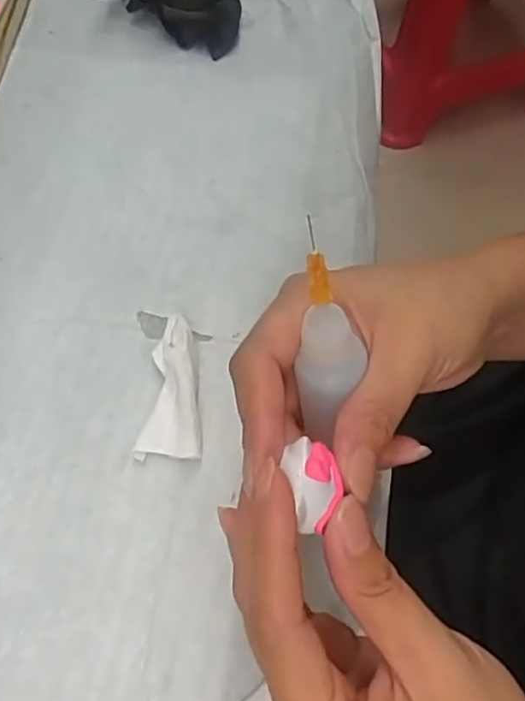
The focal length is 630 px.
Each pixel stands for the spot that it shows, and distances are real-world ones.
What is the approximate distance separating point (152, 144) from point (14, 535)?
8.88 inches

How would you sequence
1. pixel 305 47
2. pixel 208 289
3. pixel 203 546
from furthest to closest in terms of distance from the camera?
pixel 305 47
pixel 208 289
pixel 203 546

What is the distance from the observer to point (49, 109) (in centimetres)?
36.6

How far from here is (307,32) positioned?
0.395 m

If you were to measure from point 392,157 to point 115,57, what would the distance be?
106.9cm

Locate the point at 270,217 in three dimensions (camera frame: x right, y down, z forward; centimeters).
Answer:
(0.4, -7.3, 33.9)

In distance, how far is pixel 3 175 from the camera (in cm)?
34.5

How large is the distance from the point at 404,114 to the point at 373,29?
93.8 centimetres

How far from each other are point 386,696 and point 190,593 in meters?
0.114

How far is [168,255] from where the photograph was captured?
0.330 m

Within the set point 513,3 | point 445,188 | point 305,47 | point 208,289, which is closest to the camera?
point 208,289

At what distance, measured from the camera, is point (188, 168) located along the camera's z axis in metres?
0.355

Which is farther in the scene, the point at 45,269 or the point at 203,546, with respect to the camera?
the point at 45,269

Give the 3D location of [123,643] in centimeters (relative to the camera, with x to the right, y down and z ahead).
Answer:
(-5.7, 12.0, 26.4)

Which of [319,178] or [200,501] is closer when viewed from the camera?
[200,501]

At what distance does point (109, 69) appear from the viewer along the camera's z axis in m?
0.382

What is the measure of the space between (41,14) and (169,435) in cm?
30.1

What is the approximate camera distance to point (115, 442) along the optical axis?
0.294 metres

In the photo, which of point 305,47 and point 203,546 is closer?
point 203,546

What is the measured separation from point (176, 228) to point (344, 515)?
20.5cm

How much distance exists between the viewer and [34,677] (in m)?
0.258

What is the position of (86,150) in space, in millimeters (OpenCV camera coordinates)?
(-103, -118, 357)

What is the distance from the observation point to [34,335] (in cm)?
31.0
